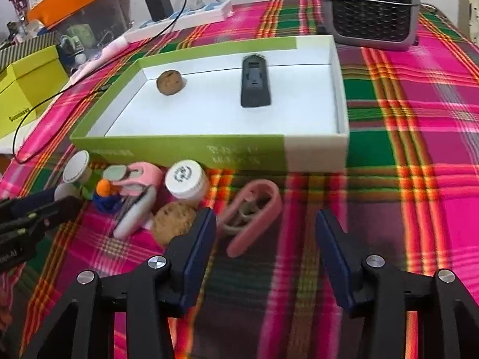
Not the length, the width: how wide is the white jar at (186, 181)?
27 mm
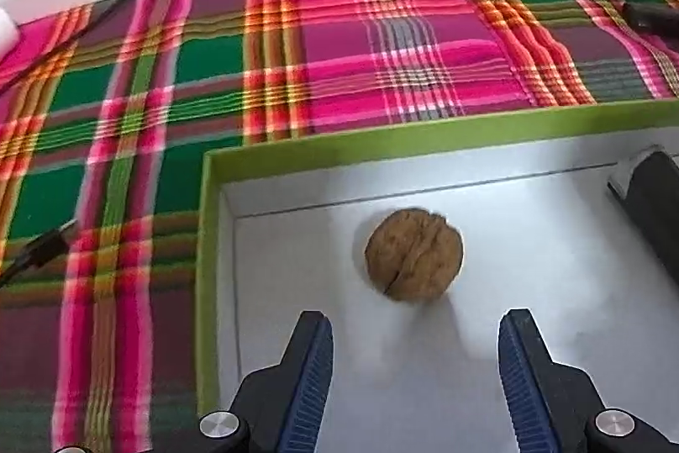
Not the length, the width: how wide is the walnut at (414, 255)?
28 mm
